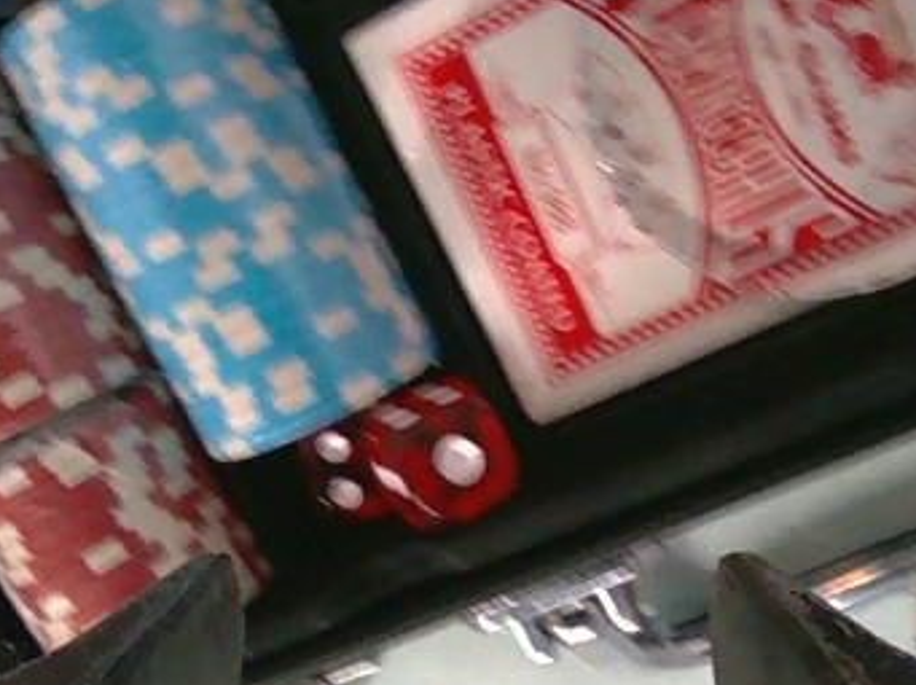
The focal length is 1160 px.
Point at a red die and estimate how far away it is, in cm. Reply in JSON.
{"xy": [431, 433], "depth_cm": 17.6}
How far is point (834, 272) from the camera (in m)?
0.165
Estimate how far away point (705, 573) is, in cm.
21.1
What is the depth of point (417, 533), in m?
0.181
